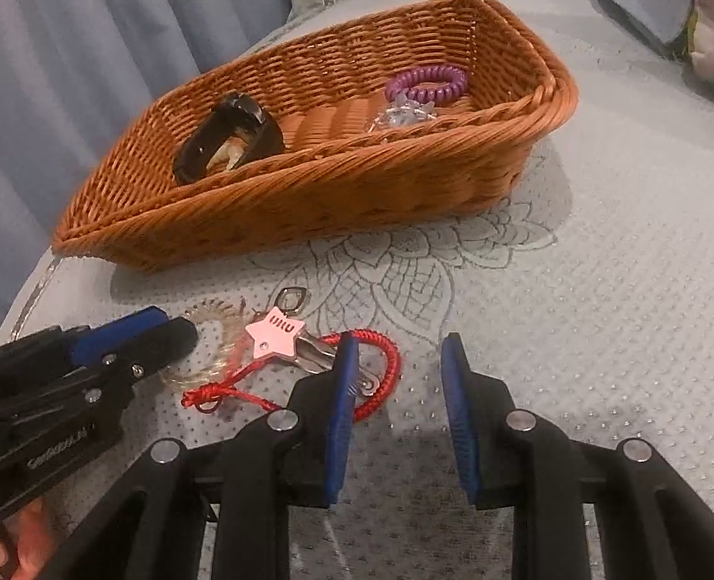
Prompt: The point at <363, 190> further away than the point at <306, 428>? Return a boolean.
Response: true

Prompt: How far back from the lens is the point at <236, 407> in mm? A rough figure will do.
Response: around 147 millimetres

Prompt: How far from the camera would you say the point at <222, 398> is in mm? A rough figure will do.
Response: around 152 millimetres

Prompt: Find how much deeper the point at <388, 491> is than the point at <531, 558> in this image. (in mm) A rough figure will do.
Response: around 65 millimetres

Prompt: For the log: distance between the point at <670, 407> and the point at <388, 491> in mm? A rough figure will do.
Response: around 96 millimetres

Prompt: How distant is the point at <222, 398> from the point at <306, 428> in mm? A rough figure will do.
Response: around 87 millimetres

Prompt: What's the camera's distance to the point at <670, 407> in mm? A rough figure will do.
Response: around 94 millimetres

